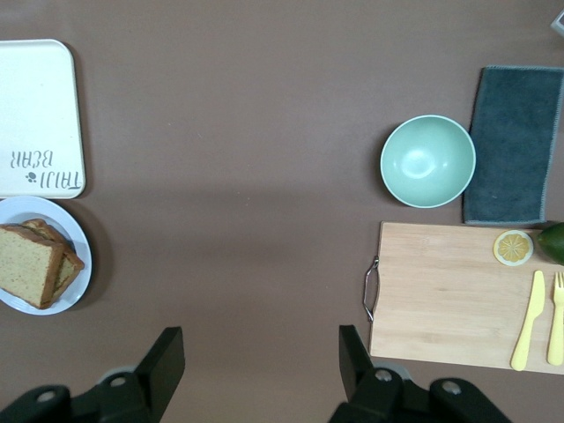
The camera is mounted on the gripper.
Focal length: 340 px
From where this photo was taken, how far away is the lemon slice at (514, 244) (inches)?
About 20.9in from the camera.
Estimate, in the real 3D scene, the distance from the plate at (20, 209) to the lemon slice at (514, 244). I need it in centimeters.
I'd say 82.7cm.
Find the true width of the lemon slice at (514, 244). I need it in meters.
Probably around 0.058m.
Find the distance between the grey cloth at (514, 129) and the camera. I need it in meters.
I'd estimate 0.515m.
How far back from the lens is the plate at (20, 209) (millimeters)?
It's 591mm away.
